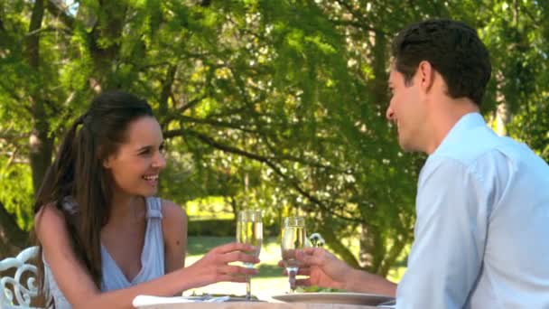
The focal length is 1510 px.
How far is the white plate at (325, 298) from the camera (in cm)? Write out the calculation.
Opposite edges: (273, 295), (394, 302)
Physical size ≈ 32.6 cm
Size in the image = √((394 − 273)² + (302 − 295)²) = 121 px
Distance = focal length × physical size / size in the image = 1510 × 32.6 / 121 = 406.8 cm
